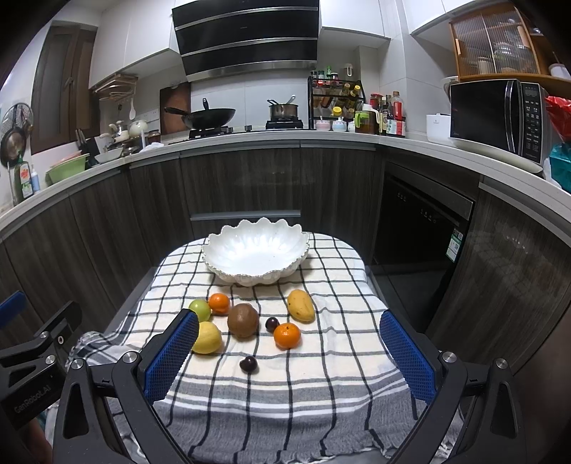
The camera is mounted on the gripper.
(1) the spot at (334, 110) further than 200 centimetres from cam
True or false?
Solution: false
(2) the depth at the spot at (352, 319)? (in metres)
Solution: roughly 0.413 metres
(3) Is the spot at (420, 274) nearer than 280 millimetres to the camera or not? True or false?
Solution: false
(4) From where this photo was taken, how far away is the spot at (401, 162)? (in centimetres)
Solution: roughly 75.0 centimetres
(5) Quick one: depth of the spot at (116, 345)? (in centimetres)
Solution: roughly 30.9 centimetres
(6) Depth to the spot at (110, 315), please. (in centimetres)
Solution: roughly 82.5 centimetres
